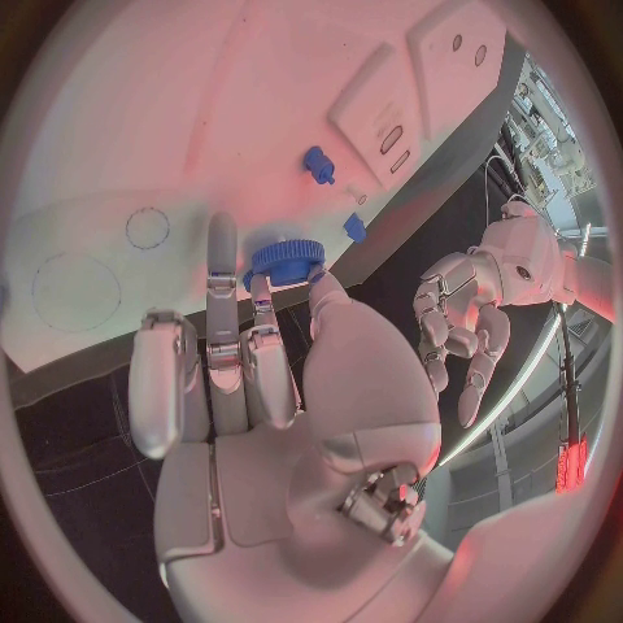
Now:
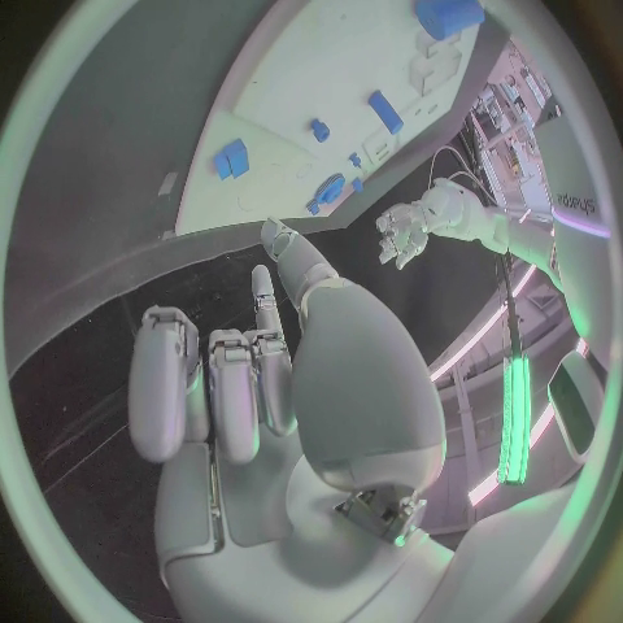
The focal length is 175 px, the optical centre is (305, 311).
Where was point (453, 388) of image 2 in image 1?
[490, 446]
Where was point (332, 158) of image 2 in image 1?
[235, 172]
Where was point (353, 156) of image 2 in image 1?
[310, 155]
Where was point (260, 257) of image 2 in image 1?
hidden
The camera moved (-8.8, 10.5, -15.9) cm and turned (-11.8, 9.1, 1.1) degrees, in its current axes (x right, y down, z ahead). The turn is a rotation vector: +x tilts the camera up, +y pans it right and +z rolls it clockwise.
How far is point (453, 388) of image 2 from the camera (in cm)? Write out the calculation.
Match in image 1: (490, 446)
Lens distortion: too large to triangulate
Estimated depth ≈ 211.7 cm
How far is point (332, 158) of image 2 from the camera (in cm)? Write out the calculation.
Match in image 1: (235, 172)
Lens distortion: too large to triangulate
Estimated depth ≈ 21.4 cm
